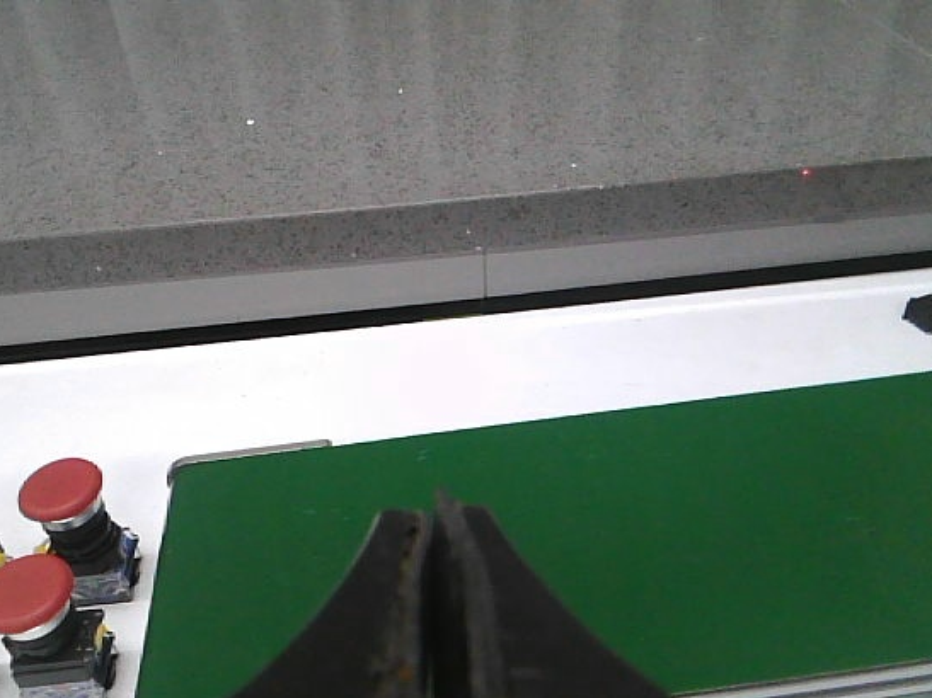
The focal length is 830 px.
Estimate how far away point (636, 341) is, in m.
0.568
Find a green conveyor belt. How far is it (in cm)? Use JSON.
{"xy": [779, 535], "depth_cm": 35.3}
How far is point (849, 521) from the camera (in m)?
0.356
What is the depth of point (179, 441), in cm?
51.9
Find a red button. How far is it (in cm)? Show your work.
Location: (60, 489)
Edge pixels: (21, 490), (99, 490)
Span in the image = 99 − 21 = 78 px
True span ≈ 3.6 cm
Distance = focal length × true span / span in the image = 830 × 3.6 / 78 = 38.3 cm
